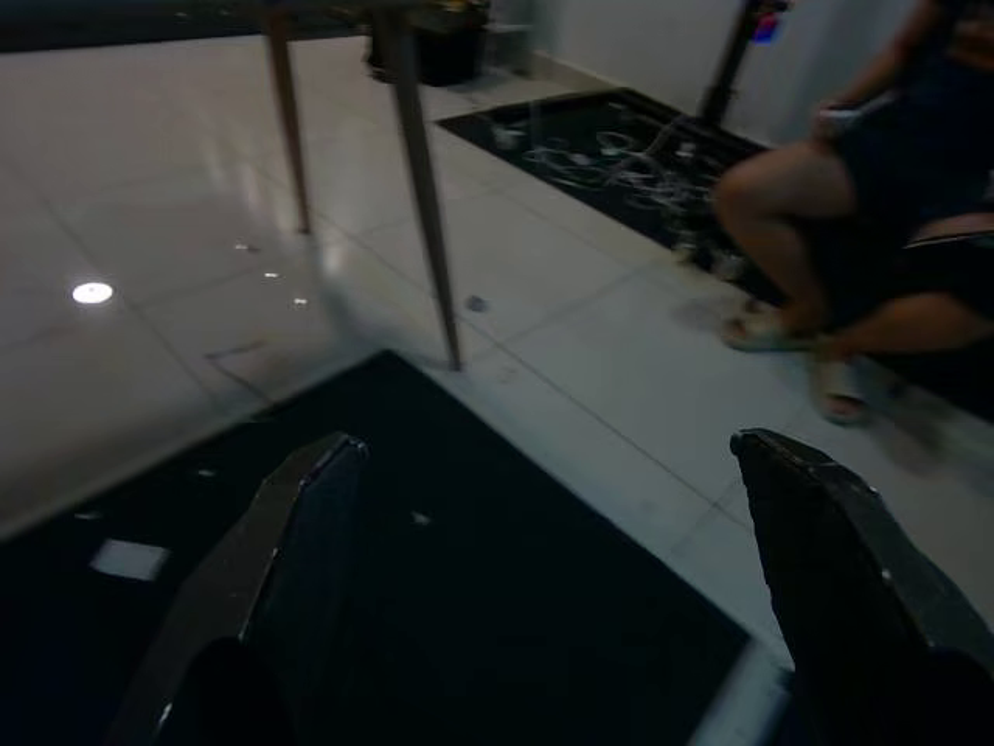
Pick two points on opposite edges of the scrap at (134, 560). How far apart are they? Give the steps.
Physical span ≈ 9.5 cm
Opposite edges: (95, 554), (162, 565)
Span in pixels = √((162 − 95)² + (565 − 554)²) = 68 px
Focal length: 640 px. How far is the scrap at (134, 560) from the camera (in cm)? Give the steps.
Depth = focal length × physical span / span in pixels = 640 × 9.5 / 68 = 89.4 cm
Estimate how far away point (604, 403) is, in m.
1.261
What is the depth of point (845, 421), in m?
1.334
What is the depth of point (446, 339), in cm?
121.5
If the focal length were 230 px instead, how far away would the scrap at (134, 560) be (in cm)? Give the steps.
Depth = focal length × physical span / span in pixels = 230 × 9.5 / 68 = 32.1 cm
